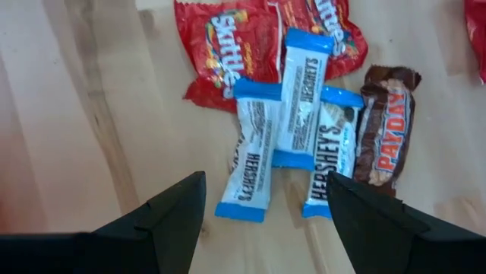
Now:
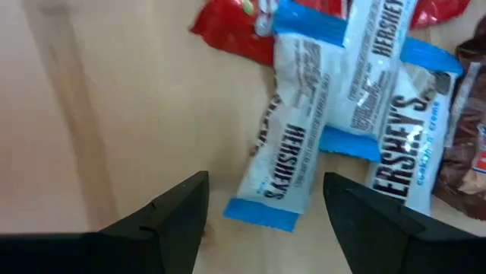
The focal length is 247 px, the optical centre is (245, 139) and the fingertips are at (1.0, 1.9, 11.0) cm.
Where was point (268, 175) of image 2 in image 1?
[240, 185]
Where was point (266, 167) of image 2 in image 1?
[239, 180]
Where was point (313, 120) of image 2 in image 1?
[263, 149]
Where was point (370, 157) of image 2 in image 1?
[309, 168]
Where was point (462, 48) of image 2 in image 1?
[363, 89]
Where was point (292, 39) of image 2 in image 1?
[246, 102]
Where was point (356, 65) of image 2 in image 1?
[290, 110]
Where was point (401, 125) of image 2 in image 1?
[326, 145]
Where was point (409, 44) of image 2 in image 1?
[326, 91]
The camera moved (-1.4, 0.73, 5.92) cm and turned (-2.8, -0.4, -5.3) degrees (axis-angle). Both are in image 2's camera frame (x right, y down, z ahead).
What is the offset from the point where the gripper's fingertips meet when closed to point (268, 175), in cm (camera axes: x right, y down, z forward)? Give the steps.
Match in image 1: (240, 185)
Lens distortion: small
Corrected for the turn = (240, 185) rotated by (2.8, 0.4, 5.3) degrees = (238, 172)
Parallax in x = 238 - 268 = -30 px
Pixels from centre = 238 - 245 = -7 px
Depth = (focal length * move right - pixels from centre * move ahead) / parallax = (247 * (-1.4) - (-7) * 5.92) / (-30) = (-345.8 - (-41.44)) / (-30) = -304.36 / (-30) = 10.1 cm
Right of the camera = (x - centre x) * depth / focal length = (268 - 245) * 10.1 / 247 = 0.9 cm
Down from the camera = (y - centre y) * depth / focal length = (175 - 139) * 10.1 / 247 = 1.5 cm
From the fingertips = (right, down, depth) - fingertips = (0.9, 1.5, 10.1) - (1.0, 1.9, 11.0) = (-0.1, -0.4, -0.9) cm
Between the fingers? yes
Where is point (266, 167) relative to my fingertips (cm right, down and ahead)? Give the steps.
Match in image 1: (239, 180)
Lens distortion: small
Corrected for the turn = (239, 180) rotated by (2.8, 0.4, 5.3) degrees = (238, 167)
Parallax in x = 238 - 266 = -28 px
Pixels from centre = 238 - 245 = -7 px
Depth = (focal length * move right - pixels from centre * move ahead) / parallax = (247 * (-1.4) - (-7) * 5.92) / (-28) = (-345.8 - (-41.44)) / (-28) = -304.36 / (-28) = 10.9 cm
Right of the camera = (x - centre x) * depth / focal length = (266 - 245) * 10.9 / 247 = 0.9 cm
Down from the camera = (y - centre y) * depth / focal length = (167 - 139) * 10.9 / 247 = 1.2 cm
From the fingertips = (right, down, depth) - fingertips = (0.9, 1.2, 10.9) - (1.0, 1.9, 11.0) = (-0.1, -0.7, -0.1) cm
Between the fingers? yes
